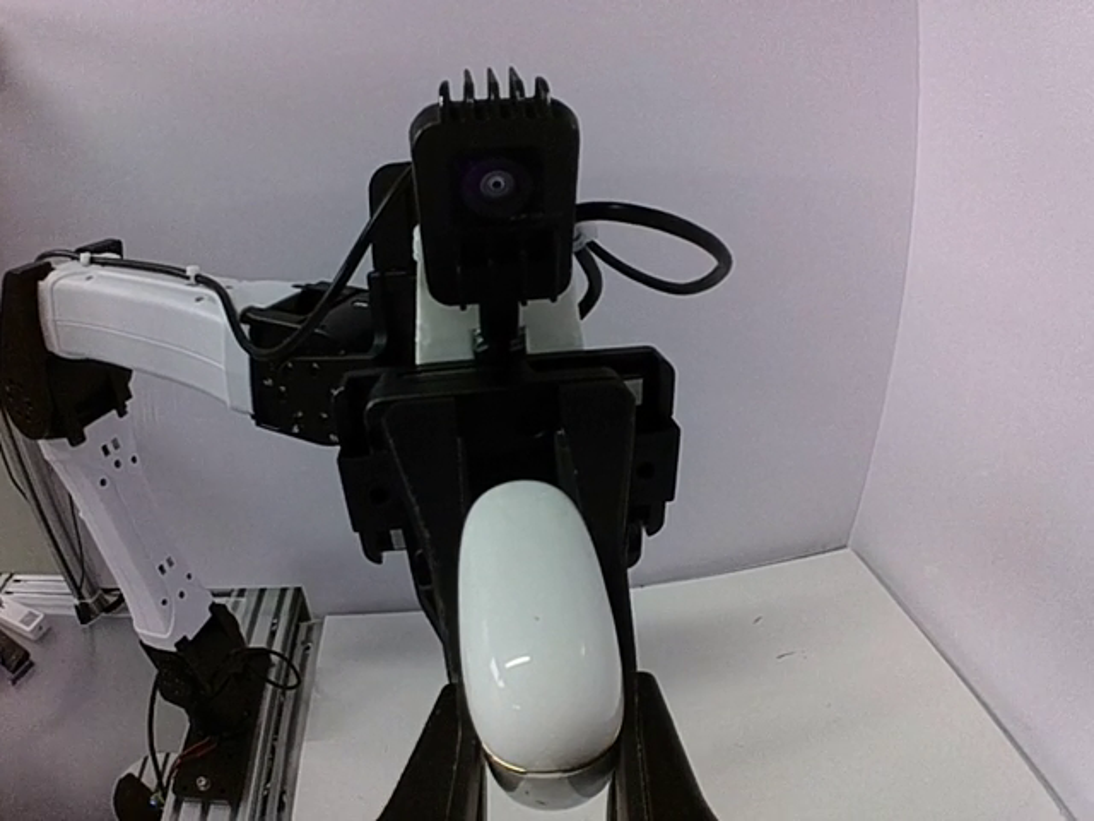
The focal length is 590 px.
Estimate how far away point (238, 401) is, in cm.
26.0
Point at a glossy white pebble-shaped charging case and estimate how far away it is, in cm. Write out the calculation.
Pixel: (537, 625)
Opposite edges: (461, 653), (614, 634)
Apparent size = sqrt((614 - 461)**2 + (653 - 634)**2) = 154 px
Actual size ~ 2.0 cm
Depth = focal length * actual size / apparent size = 590 * 2.0 / 154 = 7.7 cm
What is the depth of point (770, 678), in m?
0.55
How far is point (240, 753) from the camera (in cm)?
44.6
